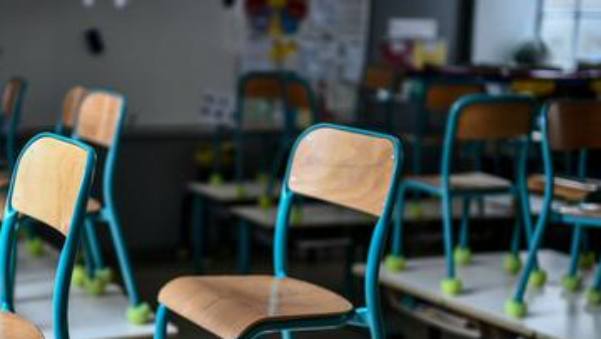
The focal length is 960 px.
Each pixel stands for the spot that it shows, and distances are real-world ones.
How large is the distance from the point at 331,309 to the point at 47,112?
3.68 m

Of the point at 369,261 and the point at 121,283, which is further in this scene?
the point at 121,283

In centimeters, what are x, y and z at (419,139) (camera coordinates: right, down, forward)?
(57, -14, 469)

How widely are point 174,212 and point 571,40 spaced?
364 centimetres

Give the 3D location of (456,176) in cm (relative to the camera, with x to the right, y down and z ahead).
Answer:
(63, 3, 401)

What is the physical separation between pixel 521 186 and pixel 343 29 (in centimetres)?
307

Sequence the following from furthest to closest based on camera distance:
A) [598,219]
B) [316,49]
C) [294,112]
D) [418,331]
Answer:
1. [316,49]
2. [294,112]
3. [418,331]
4. [598,219]

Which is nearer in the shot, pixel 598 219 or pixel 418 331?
pixel 598 219

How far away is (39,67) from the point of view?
16.8 feet

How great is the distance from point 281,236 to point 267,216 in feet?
6.40

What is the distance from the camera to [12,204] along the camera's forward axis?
5.85 feet

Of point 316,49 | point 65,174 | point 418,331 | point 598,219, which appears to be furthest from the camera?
point 316,49

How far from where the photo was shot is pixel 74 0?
17.0 ft

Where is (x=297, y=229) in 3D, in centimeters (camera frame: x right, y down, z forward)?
(-1, 26, 415)

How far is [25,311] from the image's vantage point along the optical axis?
2.75 meters

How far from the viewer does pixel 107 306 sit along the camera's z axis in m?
2.81

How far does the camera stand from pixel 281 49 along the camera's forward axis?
19.5 ft

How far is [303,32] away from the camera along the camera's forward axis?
598 centimetres

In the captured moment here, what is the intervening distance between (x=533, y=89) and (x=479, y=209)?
104 cm

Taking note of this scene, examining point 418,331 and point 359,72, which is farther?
point 359,72

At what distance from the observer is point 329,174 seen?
206 centimetres

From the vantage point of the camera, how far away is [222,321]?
174 centimetres

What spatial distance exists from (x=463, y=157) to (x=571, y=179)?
5.51 ft
